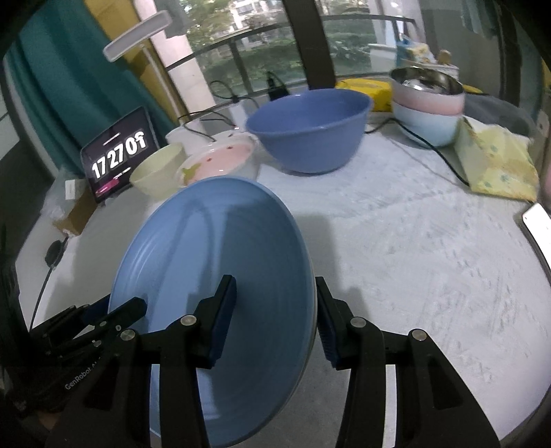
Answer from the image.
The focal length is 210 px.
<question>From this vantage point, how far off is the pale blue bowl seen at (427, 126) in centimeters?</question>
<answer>20</answer>
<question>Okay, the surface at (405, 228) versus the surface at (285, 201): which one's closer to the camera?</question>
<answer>surface at (405, 228)</answer>
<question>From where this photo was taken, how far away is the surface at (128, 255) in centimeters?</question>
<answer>17</answer>
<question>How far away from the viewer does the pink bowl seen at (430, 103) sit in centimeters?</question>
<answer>17</answer>
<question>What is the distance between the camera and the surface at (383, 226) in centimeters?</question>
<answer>19</answer>
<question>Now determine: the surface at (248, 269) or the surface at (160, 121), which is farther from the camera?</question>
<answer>surface at (160, 121)</answer>
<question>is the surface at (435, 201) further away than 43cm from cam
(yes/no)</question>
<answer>No</answer>
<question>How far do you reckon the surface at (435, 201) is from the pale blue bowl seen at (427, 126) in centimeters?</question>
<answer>11</answer>
